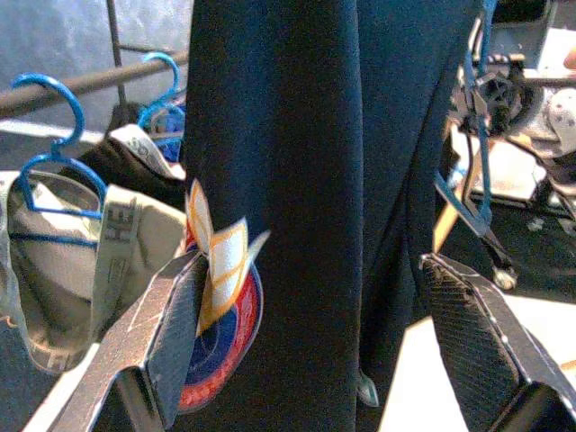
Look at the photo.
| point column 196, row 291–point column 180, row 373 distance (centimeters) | 2 |
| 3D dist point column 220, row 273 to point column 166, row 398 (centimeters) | 3 |
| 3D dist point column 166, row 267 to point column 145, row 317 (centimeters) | 2 |
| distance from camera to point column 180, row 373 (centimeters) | 8 |
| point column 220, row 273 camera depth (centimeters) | 9 |
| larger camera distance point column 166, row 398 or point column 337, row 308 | point column 337, row 308 |
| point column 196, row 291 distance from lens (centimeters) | 9 |
